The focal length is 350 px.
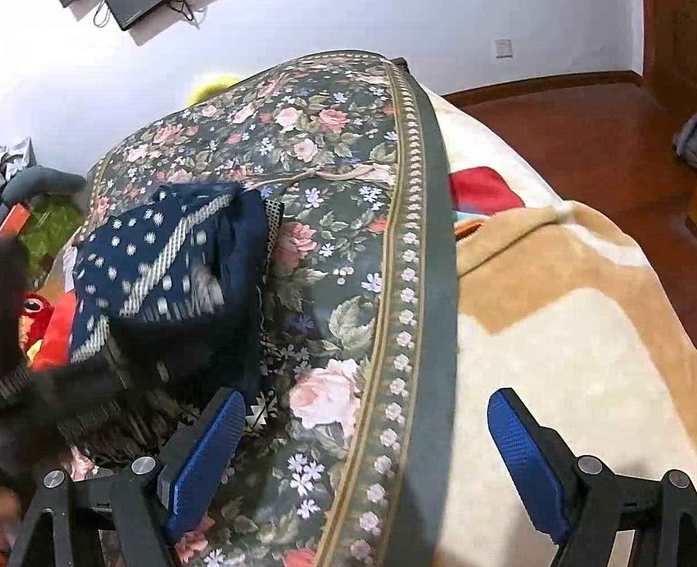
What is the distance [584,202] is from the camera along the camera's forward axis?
882 mm

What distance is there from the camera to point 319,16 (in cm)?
104.8

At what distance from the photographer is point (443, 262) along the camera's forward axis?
26.5 centimetres

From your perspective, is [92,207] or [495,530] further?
[92,207]

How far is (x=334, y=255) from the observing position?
0.314 m

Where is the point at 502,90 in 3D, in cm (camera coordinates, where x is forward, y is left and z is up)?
(132.9, -70.3, 91.2)

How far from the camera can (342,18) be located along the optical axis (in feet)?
3.494

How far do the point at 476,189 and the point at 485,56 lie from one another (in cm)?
132.2

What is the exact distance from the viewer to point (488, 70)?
1266 millimetres

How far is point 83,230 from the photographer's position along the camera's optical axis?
1.831 ft

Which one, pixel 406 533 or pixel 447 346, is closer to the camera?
pixel 406 533

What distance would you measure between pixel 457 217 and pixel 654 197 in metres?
1.040

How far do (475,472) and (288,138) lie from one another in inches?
18.64

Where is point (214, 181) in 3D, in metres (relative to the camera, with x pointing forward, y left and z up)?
(0.507, 0.211, 0.163)

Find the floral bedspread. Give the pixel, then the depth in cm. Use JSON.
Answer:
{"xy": [340, 245], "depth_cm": 32.0}

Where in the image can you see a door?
(684, 13)

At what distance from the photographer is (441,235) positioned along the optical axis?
285mm

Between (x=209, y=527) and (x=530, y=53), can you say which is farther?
(x=530, y=53)

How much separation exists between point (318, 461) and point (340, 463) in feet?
0.045
